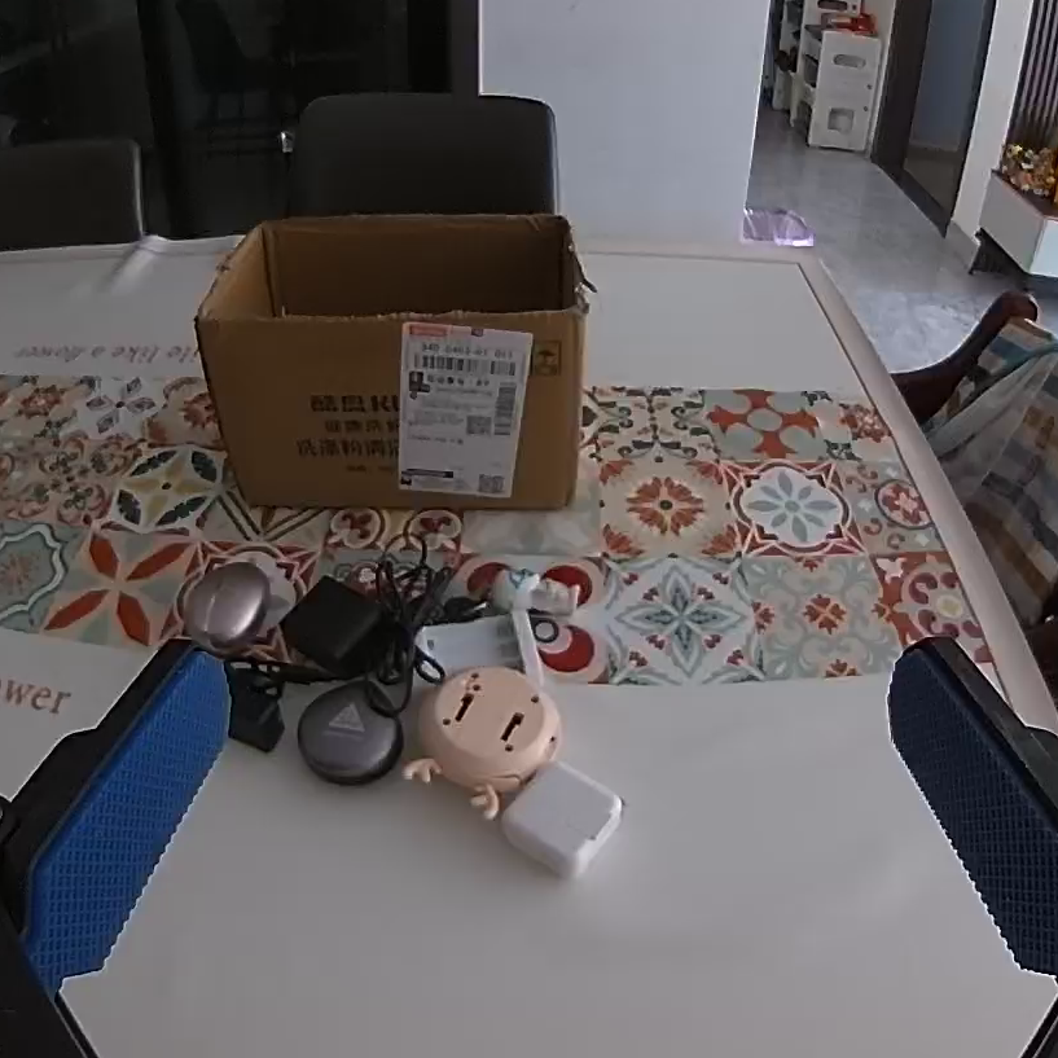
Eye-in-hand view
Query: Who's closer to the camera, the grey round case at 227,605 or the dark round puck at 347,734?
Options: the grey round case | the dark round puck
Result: the dark round puck
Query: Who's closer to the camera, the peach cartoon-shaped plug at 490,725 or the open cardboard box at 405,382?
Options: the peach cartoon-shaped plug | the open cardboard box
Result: the peach cartoon-shaped plug
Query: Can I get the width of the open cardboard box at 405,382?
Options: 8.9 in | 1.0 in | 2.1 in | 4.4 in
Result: 8.9 in
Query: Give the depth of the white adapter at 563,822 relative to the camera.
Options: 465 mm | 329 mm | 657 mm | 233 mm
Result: 329 mm
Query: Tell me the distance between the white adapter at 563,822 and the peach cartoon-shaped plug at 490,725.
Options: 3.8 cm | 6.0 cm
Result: 6.0 cm
